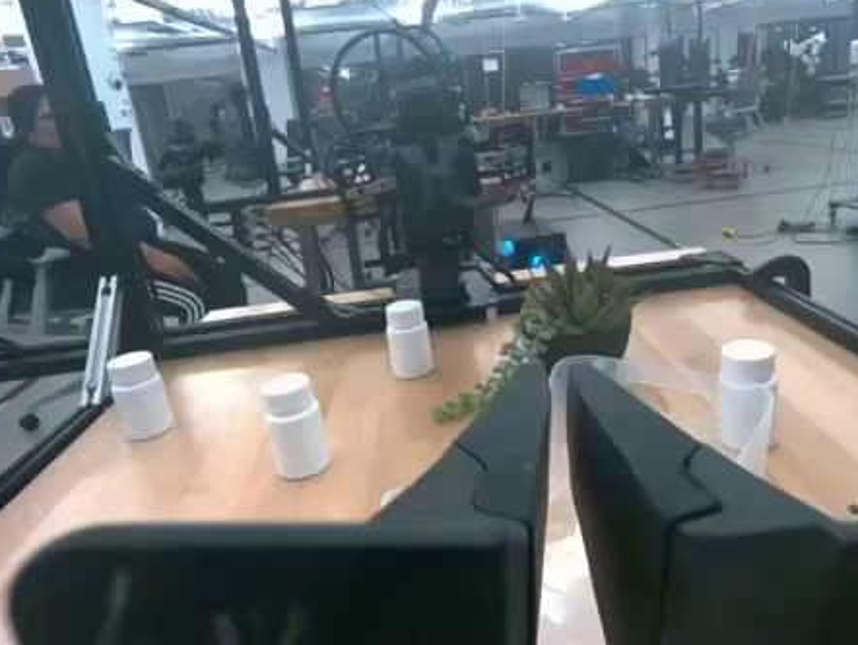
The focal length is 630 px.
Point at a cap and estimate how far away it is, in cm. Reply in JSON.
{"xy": [131, 370], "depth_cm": 53.8}
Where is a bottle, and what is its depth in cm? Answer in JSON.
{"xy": [408, 323], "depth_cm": 60.6}
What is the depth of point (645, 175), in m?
4.749
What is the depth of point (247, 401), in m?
0.610
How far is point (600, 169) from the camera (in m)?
4.722
